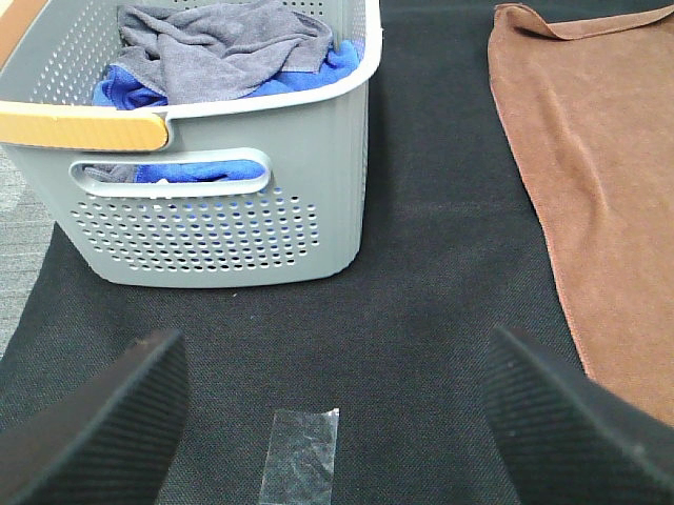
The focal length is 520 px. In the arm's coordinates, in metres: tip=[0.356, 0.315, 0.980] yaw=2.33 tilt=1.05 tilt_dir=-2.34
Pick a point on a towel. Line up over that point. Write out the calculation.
Towel: pixel (595, 179)
Spot straight below the gripper: below the image
Gap right in the image ≈ 0.228 m
Gap up in the image ≈ 0.291 m
Image right, in the arm's axes = (cos(yaw), sin(yaw)) = (cos(2.33), sin(2.33)) = (-0.688, 0.725)
Image up, in the arm's axes = (-sin(yaw), cos(yaw)) = (-0.725, -0.688)
Move = gap right × image right + gap up × image up = 0.228 × (-0.688, 0.725) + 0.291 × (-0.725, -0.688) = (-0.368, -0.035) m
Target = tip + move = (0.356, 0.315) + (-0.368, -0.035) = (-0.012, 0.280) m
Distance to move = √((-0.368)² + (-0.035)²) = 0.370 m
Already lined up (within 0.02 m)? 0.370 ≥ 0.02, so no
